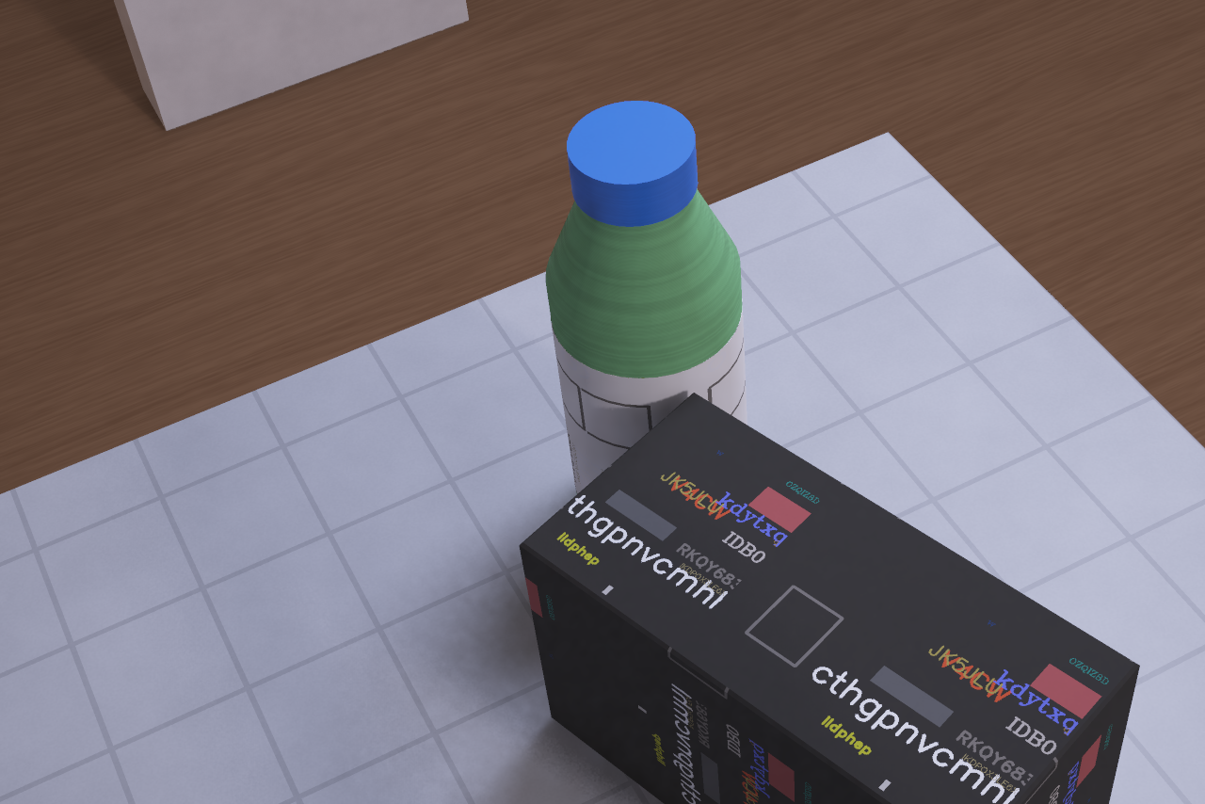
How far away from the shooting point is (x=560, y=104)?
172.0 centimetres

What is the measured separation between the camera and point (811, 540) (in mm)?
430

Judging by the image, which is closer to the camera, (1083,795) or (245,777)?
(1083,795)

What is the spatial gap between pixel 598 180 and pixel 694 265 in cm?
3.5

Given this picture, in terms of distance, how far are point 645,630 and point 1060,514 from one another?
159 millimetres

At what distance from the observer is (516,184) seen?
1651 mm

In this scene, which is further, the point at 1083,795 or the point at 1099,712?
the point at 1083,795

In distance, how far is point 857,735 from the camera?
0.39 m

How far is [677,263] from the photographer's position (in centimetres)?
44.5

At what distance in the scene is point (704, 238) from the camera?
0.45m

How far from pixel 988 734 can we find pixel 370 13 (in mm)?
1462

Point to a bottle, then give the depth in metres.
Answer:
(640, 285), 0.445 metres

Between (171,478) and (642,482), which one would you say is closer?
(642,482)

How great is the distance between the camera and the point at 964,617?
0.41 meters

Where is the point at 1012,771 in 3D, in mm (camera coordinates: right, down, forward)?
(84, 76, 386)

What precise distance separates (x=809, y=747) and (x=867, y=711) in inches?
0.60

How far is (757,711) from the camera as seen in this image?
0.40 metres

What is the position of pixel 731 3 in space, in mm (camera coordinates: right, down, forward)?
(124, -382, 1803)
